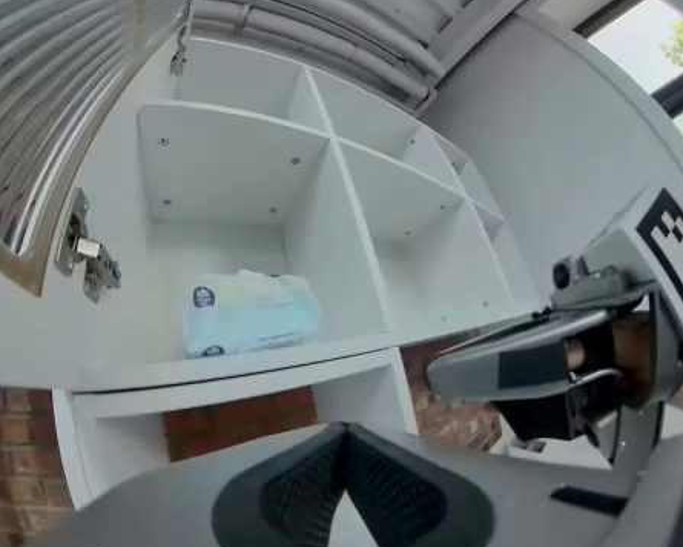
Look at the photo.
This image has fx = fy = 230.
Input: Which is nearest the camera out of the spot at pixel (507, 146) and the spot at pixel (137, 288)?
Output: The spot at pixel (137, 288).
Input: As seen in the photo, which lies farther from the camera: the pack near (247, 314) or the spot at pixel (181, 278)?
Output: The spot at pixel (181, 278).
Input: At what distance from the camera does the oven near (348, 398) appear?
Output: Oven not visible.
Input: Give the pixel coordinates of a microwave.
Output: Not in the image.
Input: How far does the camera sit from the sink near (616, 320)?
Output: No sink in view.
